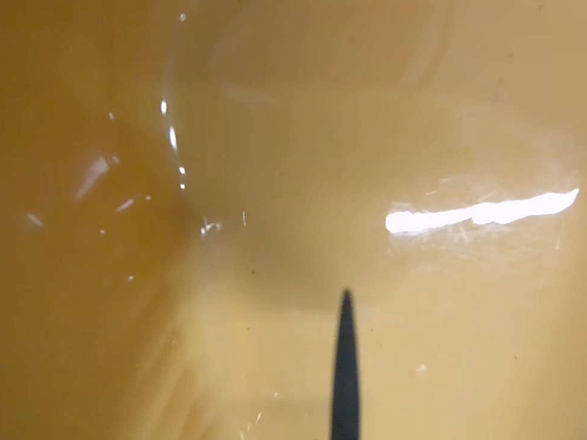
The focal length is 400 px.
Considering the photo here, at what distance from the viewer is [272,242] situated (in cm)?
11.0

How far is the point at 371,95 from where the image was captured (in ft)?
0.30

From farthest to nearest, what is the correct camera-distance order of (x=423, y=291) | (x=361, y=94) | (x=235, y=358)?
(x=235, y=358), (x=423, y=291), (x=361, y=94)

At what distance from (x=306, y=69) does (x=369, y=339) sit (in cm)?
7.5

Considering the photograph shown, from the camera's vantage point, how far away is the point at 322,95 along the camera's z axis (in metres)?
0.09

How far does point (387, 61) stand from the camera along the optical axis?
0.284ft

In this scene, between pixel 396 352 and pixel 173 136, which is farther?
pixel 396 352

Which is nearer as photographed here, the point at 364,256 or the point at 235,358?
the point at 364,256

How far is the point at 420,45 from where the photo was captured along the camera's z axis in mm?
84

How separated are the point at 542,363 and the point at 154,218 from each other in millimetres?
122

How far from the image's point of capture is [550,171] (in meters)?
0.09

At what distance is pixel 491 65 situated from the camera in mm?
84

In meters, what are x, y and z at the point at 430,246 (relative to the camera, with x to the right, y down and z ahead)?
(0.037, 0.007, 0.104)

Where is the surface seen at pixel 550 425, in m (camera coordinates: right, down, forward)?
(0.092, 0.069, 0.129)

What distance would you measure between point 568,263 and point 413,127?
0.06m

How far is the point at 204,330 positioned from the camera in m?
0.13

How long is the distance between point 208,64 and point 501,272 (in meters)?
0.09

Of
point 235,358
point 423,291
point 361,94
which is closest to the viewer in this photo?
point 361,94

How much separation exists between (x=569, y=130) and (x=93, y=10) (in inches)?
4.13

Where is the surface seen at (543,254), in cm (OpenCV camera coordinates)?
(6.8, 0.9, 10.0)

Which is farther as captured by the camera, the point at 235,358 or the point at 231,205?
the point at 235,358

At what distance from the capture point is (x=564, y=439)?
5.14 inches

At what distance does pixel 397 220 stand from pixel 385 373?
0.05 m
